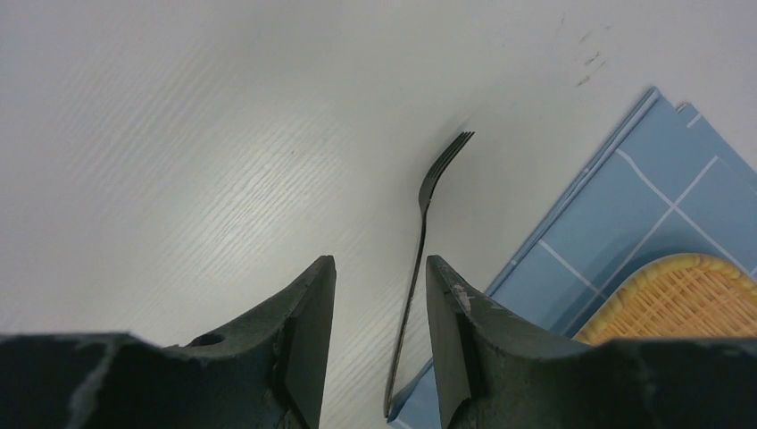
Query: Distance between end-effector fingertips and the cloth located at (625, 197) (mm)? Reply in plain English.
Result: The Euclidean distance from the gripper fingertips to the cloth located at (625, 197) is 215 mm.
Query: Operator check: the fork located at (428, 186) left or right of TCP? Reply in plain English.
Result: In this image, the fork located at (428, 186) sits on the gripper's right.
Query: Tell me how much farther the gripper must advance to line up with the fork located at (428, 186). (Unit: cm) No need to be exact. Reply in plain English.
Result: The approach depth from the fingertips to the fork located at (428, 186) is about 10 cm.
